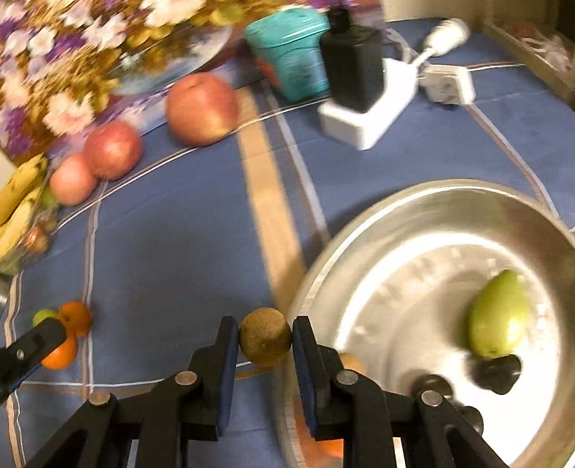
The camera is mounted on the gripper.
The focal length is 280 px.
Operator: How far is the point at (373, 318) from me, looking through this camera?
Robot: 16.9 cm
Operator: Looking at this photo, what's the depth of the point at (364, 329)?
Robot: 16.7 cm
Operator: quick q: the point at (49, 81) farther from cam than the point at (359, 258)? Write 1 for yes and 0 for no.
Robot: 1
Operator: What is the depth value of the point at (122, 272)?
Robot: 23.5 cm
